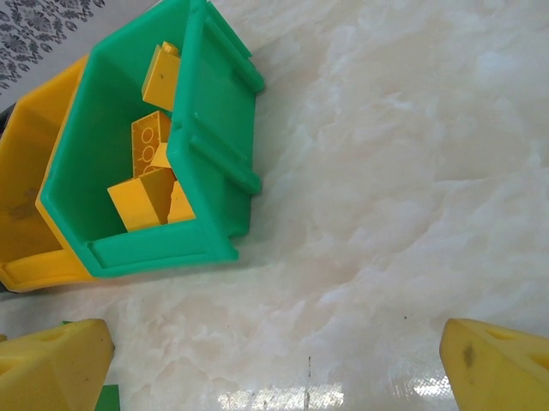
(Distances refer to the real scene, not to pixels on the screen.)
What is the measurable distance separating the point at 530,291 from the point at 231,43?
0.21 metres

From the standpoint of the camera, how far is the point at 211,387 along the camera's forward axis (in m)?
0.19

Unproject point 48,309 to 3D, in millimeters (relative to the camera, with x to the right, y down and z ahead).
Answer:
(-211, 94, 311)

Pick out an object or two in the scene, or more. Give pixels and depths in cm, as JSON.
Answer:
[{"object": "green bin", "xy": [202, 170], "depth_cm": 17.2}]

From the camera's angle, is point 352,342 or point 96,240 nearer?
point 352,342

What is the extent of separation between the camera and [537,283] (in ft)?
0.44

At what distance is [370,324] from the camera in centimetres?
16.2

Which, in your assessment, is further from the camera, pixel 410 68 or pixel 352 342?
pixel 410 68

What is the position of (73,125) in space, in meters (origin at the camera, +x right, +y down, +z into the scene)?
(-0.141, -0.059, 0.234)

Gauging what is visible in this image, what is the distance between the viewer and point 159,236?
198mm

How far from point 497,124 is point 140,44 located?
0.25m

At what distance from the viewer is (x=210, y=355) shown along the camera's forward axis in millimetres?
202

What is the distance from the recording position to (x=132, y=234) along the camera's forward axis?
207mm

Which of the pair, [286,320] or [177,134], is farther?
[286,320]

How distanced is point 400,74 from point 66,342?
213 millimetres

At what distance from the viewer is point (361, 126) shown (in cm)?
20.7

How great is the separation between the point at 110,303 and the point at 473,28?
0.31 meters

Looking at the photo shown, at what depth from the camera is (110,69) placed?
0.27 meters
